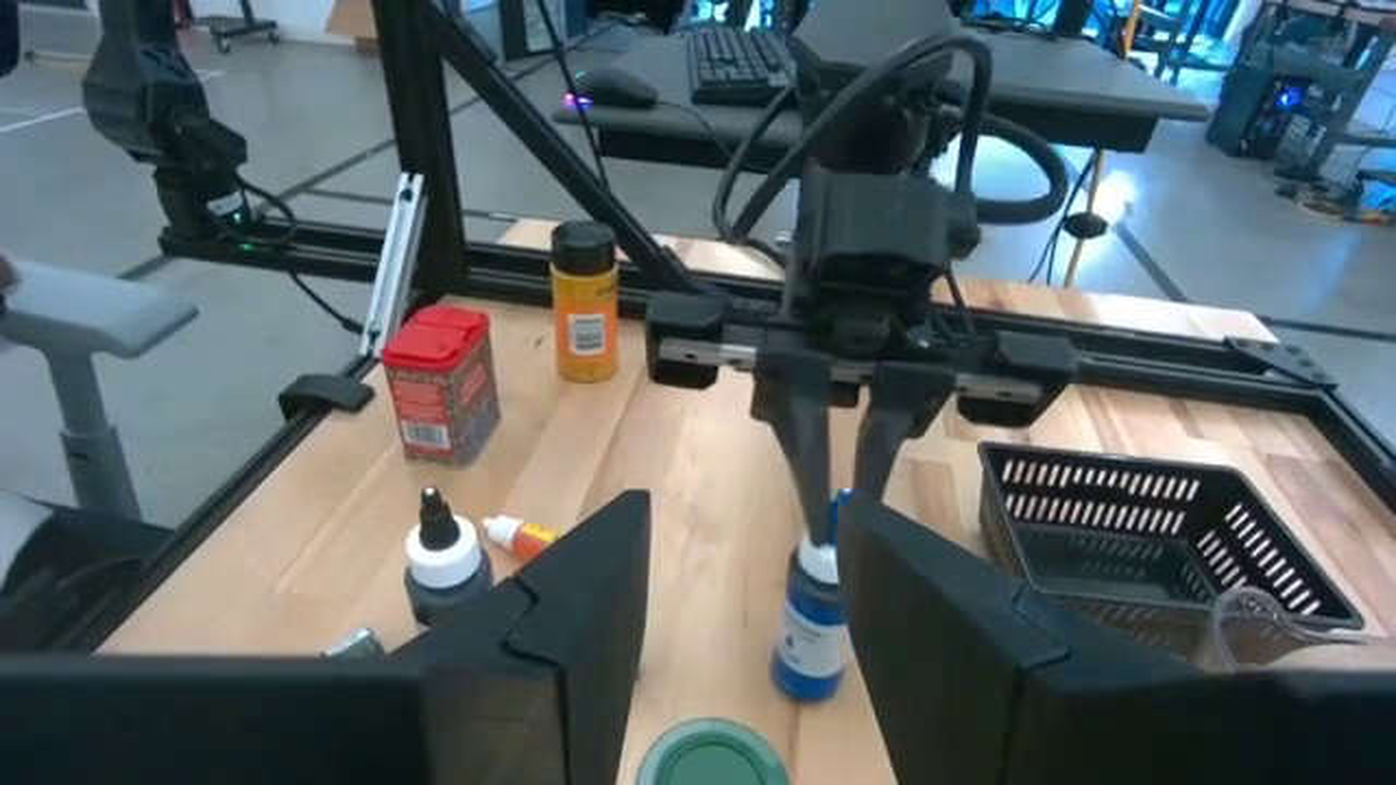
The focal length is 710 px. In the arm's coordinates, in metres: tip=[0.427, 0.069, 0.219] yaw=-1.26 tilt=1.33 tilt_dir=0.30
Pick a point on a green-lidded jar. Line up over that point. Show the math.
Green-lidded jar: at (709, 751)
Going straight down, the gripper lands: below the image
Gap right in the image ≈ 0.002 m
Gap up in the image ≈ 0.032 m
Image right, in the arm's axes = (cos(yaw), sin(yaw)) = (cos(-1.26), sin(-1.26)) = (0.306, -0.952)
Image up, in the arm's axes = (-sin(yaw), cos(yaw)) = (0.952, 0.306)
Move = gap right · image right + gap up · image up = 0.002 · (0.306, -0.952) + 0.032 · (0.952, 0.306) = (0.031, 0.008) m
New position = tip + move = (0.427, 0.069) + (0.031, 0.008) = (0.458, 0.077) m
Distance to move = √(0.031² + 0.008²) = 0.032 m
Already lined up (within 0.02 m)? 0.032 ≥ 0.02, so no
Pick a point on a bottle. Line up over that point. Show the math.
Bottle: at (448, 576)
Going straight down, the gripper lands: below the image
Gap right in the image ≈ -0.098 m
Gap up in the image ≈ 0.109 m
Image right, in the arm's axes = (cos(yaw), sin(yaw)) = (cos(-1.26), sin(-1.26)) = (0.306, -0.952)
Image up, in the arm's axes = (-sin(yaw), cos(yaw)) = (0.952, 0.306)
Move = gap right · image right + gap up · image up = -0.098 · (0.306, -0.952) + 0.109 · (0.952, 0.306) = (0.074, 0.127) m
New position = tip + move = (0.427, 0.069) + (0.074, 0.127) = (0.501, 0.196) m
Distance to move = √(0.074² + 0.127²) = 0.147 m
Already lined up (within 0.02 m)? 0.147 ≥ 0.02, so no
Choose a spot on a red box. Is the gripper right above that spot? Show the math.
Red box: at (439, 358)
Going straight down, the gripper lands: below the image
Gap right in the image ≈ -0.150 m
Gap up in the image ≈ 0.270 m
Image right, in the arm's axes = (cos(yaw), sin(yaw)) = (cos(-1.26), sin(-1.26)) = (0.306, -0.952)
Image up, in the arm's axes = (-sin(yaw), cos(yaw)) = (0.952, 0.306)
Move = gap right · image right + gap up · image up = -0.150 · (0.306, -0.952) + 0.270 · (0.952, 0.306) = (0.211, 0.225) m
New position = tip + move = (0.427, 0.069) + (0.211, 0.225) = (0.638, 0.294) m
Distance to move = √(0.211² + 0.225²) = 0.308 m
Lined up (within 0.02 m)? 0.308 ≥ 0.02, so no
